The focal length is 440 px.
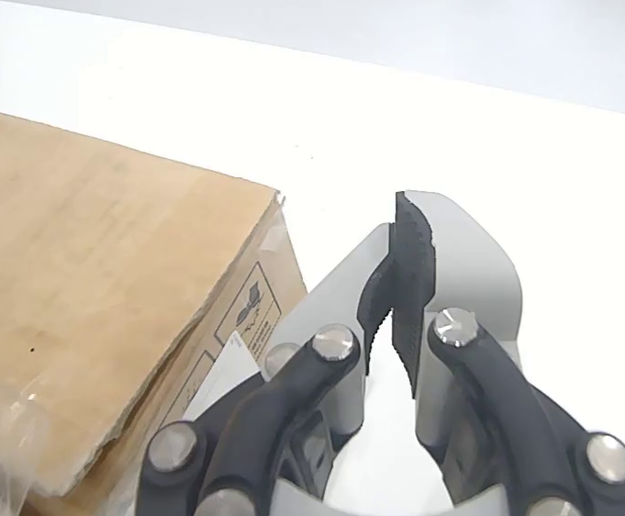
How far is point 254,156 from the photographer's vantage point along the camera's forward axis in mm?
427

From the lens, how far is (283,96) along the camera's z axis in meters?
0.47

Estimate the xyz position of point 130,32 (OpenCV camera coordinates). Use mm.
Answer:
(-227, -278, 568)

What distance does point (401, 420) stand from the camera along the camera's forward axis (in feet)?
0.93

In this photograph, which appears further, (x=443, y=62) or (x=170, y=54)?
(x=443, y=62)

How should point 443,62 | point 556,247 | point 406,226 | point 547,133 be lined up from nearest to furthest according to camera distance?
1. point 406,226
2. point 556,247
3. point 547,133
4. point 443,62

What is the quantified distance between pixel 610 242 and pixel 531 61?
135.5 centimetres

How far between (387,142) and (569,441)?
377 mm

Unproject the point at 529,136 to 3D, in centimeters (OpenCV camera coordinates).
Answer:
(20.6, -11.8, 39.7)

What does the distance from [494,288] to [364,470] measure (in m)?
0.22

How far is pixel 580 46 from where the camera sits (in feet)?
4.59

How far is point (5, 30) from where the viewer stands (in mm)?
605

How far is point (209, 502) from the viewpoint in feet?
0.22

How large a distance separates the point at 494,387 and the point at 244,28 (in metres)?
1.82

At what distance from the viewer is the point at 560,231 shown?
1.101 ft

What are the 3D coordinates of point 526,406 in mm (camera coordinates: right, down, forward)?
(35, 25, 69)

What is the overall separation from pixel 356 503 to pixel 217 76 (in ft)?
1.43

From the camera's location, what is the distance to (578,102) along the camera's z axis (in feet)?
4.12

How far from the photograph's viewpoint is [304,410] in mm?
80

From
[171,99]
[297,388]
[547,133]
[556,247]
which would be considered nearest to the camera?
[297,388]

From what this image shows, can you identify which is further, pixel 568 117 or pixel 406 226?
pixel 568 117

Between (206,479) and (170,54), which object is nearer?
(206,479)

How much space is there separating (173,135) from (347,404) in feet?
1.38
